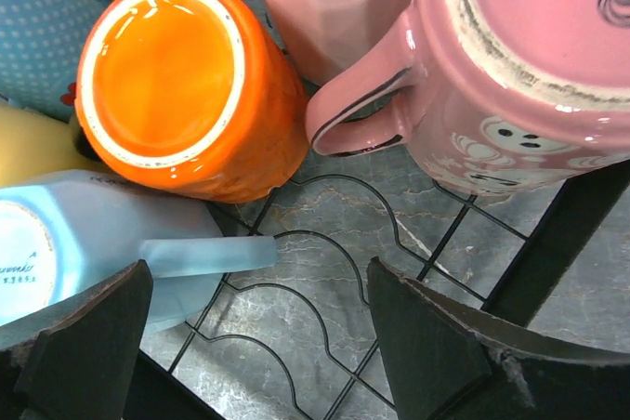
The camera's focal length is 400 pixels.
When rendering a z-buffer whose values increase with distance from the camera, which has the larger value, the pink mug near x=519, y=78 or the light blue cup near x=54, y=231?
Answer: the light blue cup
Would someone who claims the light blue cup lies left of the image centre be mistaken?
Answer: no
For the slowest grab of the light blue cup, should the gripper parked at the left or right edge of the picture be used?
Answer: right
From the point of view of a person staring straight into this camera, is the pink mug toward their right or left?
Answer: left
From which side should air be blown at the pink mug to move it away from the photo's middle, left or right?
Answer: left
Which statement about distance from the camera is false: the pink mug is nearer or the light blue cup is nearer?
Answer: the light blue cup is nearer
